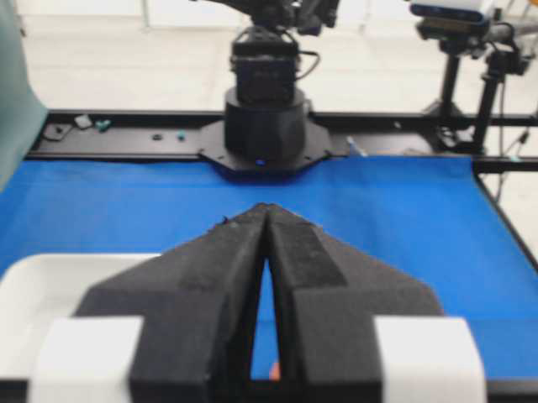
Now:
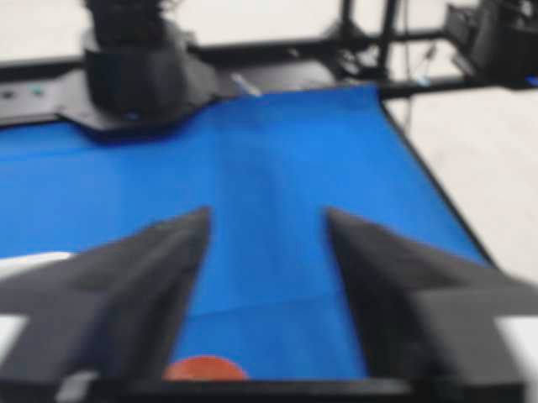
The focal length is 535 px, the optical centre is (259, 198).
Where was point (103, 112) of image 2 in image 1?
[236, 156]
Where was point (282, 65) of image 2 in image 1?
[387, 135]
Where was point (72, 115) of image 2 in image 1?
[211, 156]
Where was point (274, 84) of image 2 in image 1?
[378, 149]
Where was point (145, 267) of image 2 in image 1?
on the gripper
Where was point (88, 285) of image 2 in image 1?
on the gripper
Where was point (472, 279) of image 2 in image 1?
on the gripper
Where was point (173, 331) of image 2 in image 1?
on the gripper
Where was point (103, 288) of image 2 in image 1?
on the gripper
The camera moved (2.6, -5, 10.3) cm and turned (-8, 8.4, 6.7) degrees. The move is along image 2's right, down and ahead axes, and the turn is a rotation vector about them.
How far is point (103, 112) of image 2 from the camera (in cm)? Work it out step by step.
In image 1: (236, 156)
Lens distortion: small
With the camera's turn undone = (236, 156) rotated by (8, -8.4, -6.7) degrees = (146, 86)
Parallax in x = 146 − 103 = 43 px
Pixels from centre = 146 − 259 = -113 px
Depth = (focal length × move right − pixels from centre × move ahead) ÷ parallax = (535 × 2.6 − (-113) × 10.3) ÷ 43 = (1391 − (-1163.9)) ÷ 43 = 2554.9 ÷ 43 = 59.4 cm
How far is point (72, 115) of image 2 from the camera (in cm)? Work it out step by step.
In image 1: (211, 156)
Lens distortion: small
With the camera's turn undone = (211, 156) rotated by (8, -8.4, -6.7) degrees = (119, 88)
Parallax in x = 119 − 72 = 47 px
Pixels from centre = 119 − 259 = -140 px
Depth = (focal length × move right − pixels from centre × move ahead) ÷ parallax = (535 × 2.6 − (-140) × 10.3) ÷ 47 = (1391 − (-1442)) ÷ 47 = 2833 ÷ 47 = 60.3 cm
